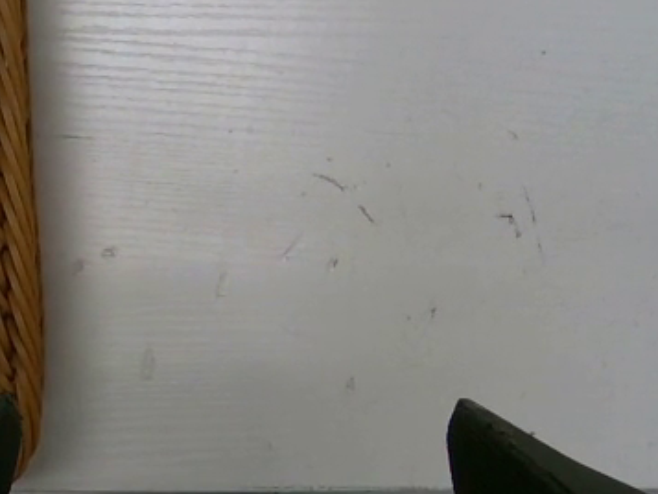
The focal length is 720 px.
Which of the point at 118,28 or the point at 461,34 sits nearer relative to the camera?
the point at 118,28

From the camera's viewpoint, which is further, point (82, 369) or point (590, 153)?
point (590, 153)

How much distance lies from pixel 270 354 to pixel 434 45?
0.157 metres

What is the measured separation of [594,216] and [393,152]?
10.1 cm

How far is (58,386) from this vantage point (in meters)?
0.302

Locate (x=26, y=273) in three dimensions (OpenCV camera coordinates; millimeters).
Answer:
(-106, 9, 244)

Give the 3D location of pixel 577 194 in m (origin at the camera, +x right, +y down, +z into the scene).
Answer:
(0.115, -0.023, 0.352)

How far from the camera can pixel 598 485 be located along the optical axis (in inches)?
3.91

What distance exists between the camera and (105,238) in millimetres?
309

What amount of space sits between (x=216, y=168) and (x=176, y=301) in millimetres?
61

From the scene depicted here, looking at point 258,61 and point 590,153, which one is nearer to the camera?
point 258,61

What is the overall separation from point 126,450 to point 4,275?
10.5 cm

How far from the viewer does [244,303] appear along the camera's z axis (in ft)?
1.050

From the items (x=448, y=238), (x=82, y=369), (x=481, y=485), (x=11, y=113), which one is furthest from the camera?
(x=448, y=238)

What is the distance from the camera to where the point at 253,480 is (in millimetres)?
318

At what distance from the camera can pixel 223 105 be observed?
321mm

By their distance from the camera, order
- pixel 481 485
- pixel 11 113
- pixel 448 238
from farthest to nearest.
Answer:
1. pixel 448 238
2. pixel 11 113
3. pixel 481 485

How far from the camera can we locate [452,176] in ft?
1.117

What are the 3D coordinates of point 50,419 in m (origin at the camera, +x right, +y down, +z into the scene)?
(-0.122, 0.075, 0.301)

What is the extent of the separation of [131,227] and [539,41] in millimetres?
203

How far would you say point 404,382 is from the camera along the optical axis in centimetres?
33.4

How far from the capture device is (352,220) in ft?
1.086

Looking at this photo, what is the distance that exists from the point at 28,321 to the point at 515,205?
0.221 meters
